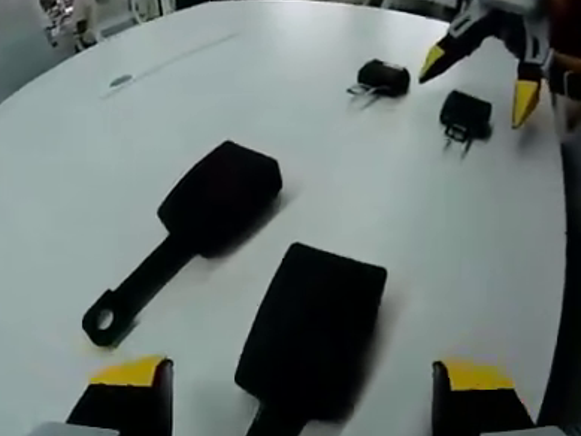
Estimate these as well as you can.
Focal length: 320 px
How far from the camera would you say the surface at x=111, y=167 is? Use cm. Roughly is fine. 26
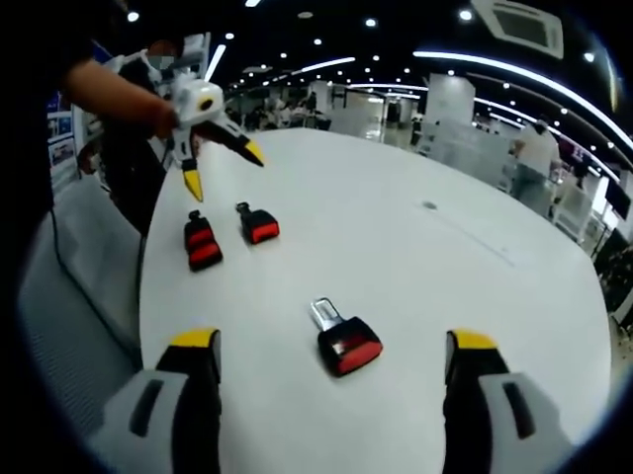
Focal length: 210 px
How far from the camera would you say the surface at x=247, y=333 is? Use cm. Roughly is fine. 20
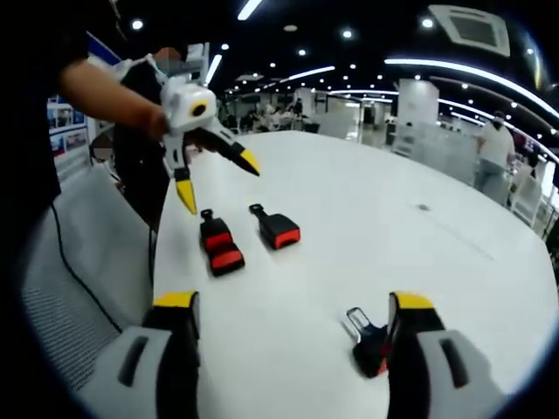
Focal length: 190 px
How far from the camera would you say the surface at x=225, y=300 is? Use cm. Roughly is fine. 21
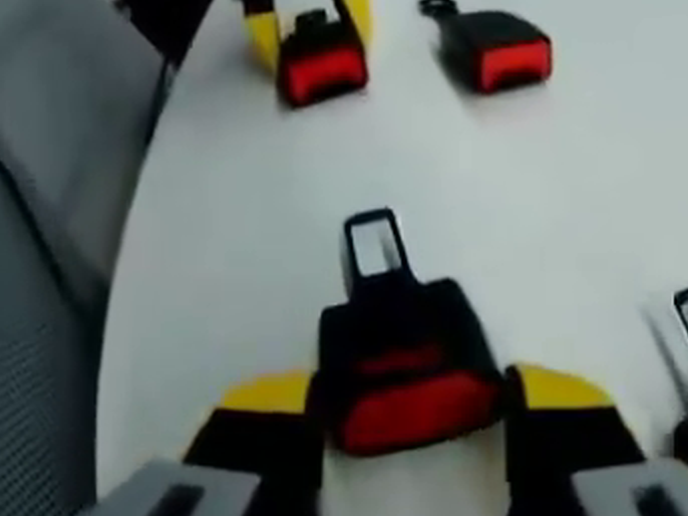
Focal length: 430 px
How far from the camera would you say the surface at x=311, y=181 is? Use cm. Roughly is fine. 20
